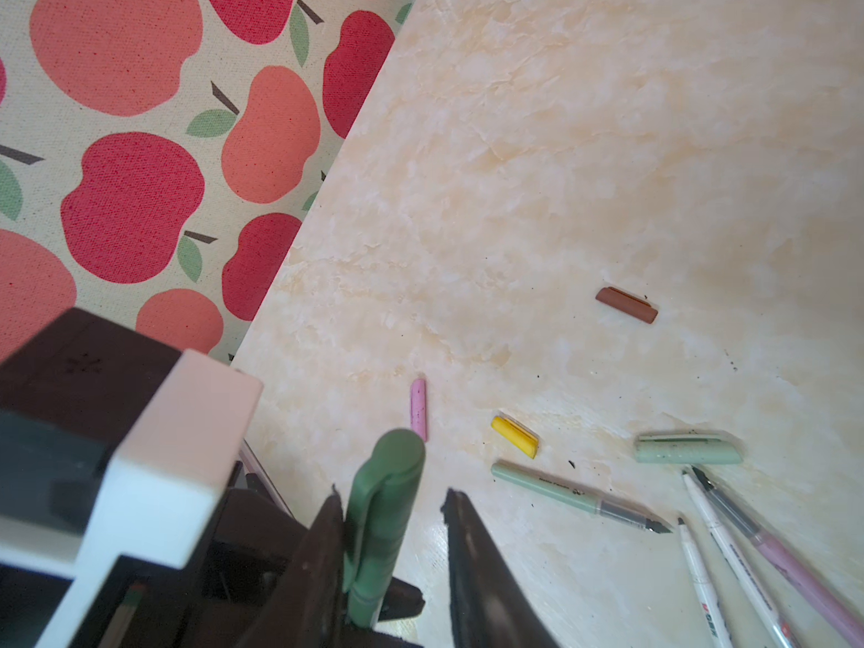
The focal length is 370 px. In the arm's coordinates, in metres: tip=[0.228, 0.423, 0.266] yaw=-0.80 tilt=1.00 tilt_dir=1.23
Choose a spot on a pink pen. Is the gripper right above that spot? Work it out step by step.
Pink pen: pixel (798, 575)
Spot straight below the gripper: (389, 512)
Gap right in the picture ≈ 0.110 m
Gap up in the picture ≈ -0.046 m
Picture right, in the arm's axes = (cos(yaw), sin(yaw)) = (cos(-0.80), sin(-0.80)) = (0.697, -0.717)
Picture up, in the arm's axes = (-sin(yaw), cos(yaw)) = (0.717, 0.697)
Move = gap right × picture right + gap up × picture up = 0.110 × (0.697, -0.717) + (-0.046) × (0.717, 0.697) = (0.044, -0.111) m
Goal = tip + move = (0.228, 0.423) + (0.044, -0.111) = (0.272, 0.312) m
Length of the move = √(0.044² + (-0.111)²) = 0.119 m
Lined up (within 0.02 m)? 0.119 ≥ 0.02, so no
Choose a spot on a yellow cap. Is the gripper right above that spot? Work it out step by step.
Yellow cap: pixel (504, 426)
Spot straight below the gripper: (389, 512)
Gap right in the picture ≈ -0.046 m (as if seen from straight overhead; perspective puts the point's pixel right of the landing spot)
Gap up in the picture ≈ 0.038 m
Picture right, in the arm's axes = (cos(yaw), sin(yaw)) = (cos(-0.80), sin(-0.80)) = (0.697, -0.717)
Picture up, in the arm's axes = (-sin(yaw), cos(yaw)) = (0.717, 0.697)
Move = gap right × picture right + gap up × picture up = -0.046 × (0.697, -0.717) + 0.038 × (0.717, 0.697) = (-0.005, 0.059) m
Goal = tip + move = (0.228, 0.423) + (-0.005, 0.059) = (0.223, 0.482) m
Length of the move = √((-0.005)² + 0.059²) = 0.059 m
Lined up (within 0.02 m)? 0.059 ≥ 0.02, so no
